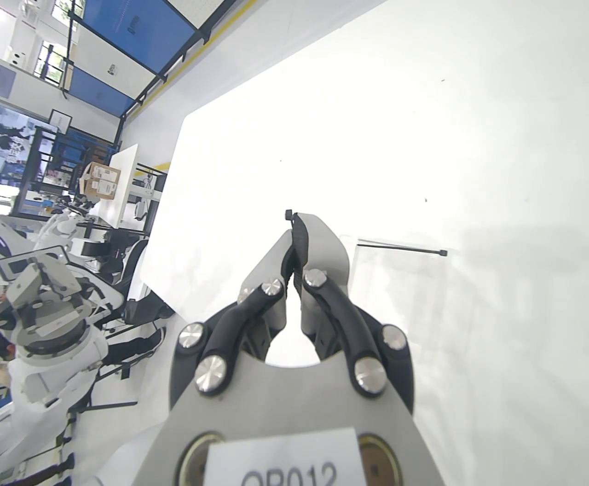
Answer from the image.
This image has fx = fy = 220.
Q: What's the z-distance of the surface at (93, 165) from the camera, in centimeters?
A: The depth is 137.7 cm.
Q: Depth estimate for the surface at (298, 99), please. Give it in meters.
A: Roughly 0.363 m from the viewpoint.
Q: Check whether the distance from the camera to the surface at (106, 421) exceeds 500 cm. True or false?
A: False
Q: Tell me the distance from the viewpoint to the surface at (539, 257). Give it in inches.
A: Approximately 6.2 in.
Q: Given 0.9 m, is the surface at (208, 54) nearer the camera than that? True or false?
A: False
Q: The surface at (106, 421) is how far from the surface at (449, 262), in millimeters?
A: Estimated: 4037 mm.
